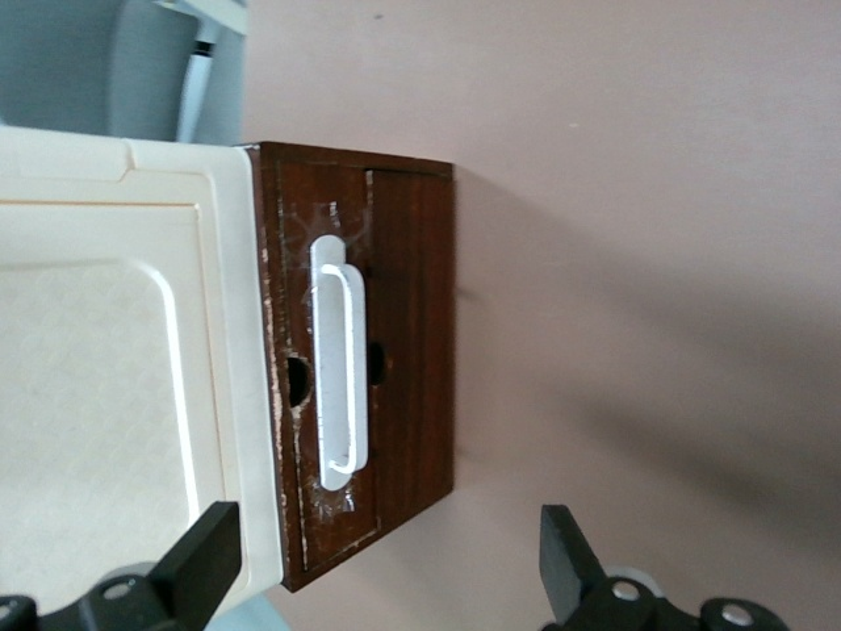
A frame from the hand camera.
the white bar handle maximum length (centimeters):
20.7
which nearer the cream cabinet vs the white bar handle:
cream cabinet
